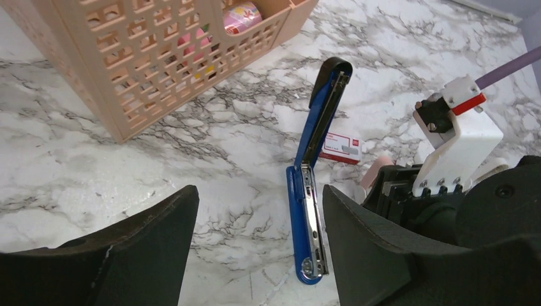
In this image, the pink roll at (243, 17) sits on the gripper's left.
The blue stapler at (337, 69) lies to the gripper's right.
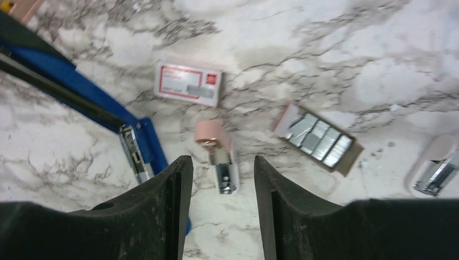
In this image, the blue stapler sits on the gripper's left.
